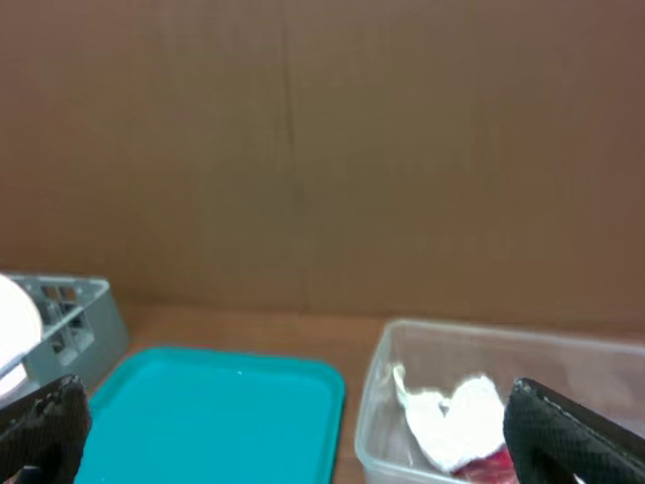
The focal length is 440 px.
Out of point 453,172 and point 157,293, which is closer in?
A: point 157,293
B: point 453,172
B: point 453,172

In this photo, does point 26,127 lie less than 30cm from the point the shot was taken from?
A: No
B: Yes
A: No

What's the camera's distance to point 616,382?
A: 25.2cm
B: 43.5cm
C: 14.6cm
B: 43.5cm

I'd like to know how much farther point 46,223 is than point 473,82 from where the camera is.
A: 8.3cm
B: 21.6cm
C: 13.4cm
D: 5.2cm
B: 21.6cm

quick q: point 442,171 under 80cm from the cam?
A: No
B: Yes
B: Yes

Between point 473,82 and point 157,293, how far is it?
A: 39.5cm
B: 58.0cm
B: 58.0cm

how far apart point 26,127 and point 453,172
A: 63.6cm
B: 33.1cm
A: 63.6cm

